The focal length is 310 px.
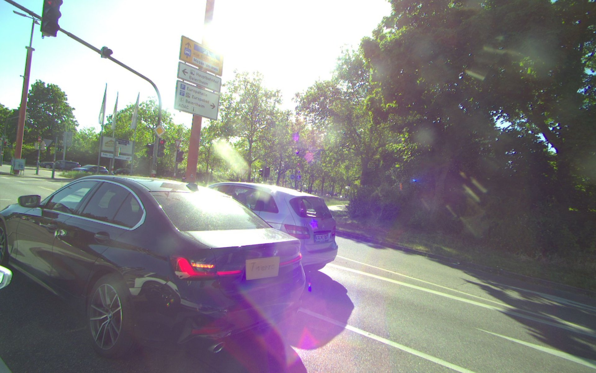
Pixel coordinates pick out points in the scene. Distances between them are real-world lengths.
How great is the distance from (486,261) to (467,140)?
14.2 ft

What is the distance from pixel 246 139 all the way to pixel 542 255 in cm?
3466

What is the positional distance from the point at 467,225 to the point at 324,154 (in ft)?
71.9

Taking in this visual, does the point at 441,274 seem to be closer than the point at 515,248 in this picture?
Yes

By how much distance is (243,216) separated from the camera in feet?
11.0

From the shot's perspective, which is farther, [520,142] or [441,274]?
[520,142]

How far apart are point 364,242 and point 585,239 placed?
24.4ft

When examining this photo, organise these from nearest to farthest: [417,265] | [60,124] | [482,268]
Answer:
[417,265] → [482,268] → [60,124]

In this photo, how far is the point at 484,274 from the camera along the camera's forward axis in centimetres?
884

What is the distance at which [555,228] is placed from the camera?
10707mm

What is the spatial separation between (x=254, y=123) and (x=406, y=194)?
68.1 feet

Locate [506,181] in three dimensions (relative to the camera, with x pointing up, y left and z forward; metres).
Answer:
(0.60, -9.71, 14.38)

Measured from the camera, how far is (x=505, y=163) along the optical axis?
14.7 metres

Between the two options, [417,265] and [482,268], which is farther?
[482,268]

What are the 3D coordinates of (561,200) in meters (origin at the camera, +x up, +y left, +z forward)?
(-0.25, -11.42, 13.35)

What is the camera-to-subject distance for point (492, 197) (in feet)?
42.7

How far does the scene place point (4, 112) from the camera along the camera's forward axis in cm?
5501

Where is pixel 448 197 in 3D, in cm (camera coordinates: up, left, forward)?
(-12, -743, 1531)

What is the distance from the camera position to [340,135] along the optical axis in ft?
97.1

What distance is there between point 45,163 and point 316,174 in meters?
42.5

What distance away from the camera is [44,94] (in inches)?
2103

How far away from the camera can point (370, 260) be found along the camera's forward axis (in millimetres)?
8592

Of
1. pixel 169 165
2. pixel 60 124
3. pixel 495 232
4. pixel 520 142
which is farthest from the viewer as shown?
pixel 169 165
